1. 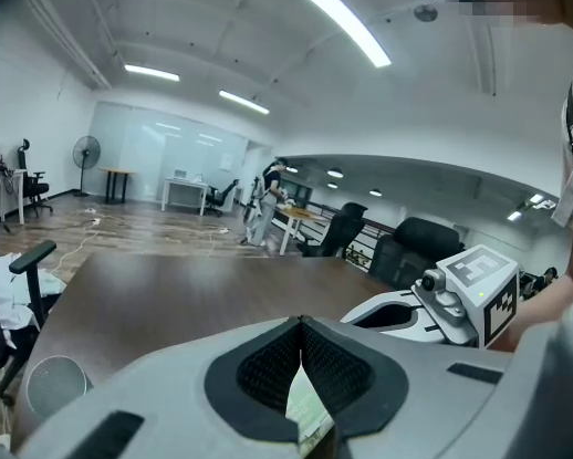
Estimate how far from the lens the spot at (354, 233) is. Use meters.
Approximately 1.76 m.

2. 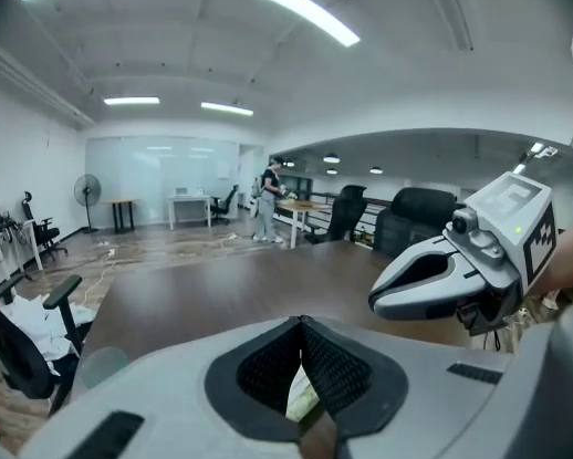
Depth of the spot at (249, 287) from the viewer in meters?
Close to 0.50 m.

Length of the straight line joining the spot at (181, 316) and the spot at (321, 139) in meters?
That's roughly 3.82 m.

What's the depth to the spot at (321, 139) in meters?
3.34 m, roughly.

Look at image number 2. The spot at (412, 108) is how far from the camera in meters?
Roughly 1.76 m.

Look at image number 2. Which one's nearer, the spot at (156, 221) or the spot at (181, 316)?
The spot at (181, 316) is the nearer one.

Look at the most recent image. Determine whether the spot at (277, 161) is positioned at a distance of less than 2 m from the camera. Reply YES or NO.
NO

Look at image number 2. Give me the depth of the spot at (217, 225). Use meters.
Roughly 4.06 m.

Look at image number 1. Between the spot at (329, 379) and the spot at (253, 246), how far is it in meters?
Looks like 2.89 m.

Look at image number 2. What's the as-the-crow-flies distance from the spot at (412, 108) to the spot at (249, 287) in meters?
Just about 3.02 m.

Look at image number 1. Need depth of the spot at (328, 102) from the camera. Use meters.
Estimated at 3.38 m.

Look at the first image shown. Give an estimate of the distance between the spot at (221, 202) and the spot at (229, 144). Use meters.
Around 1.73 m.

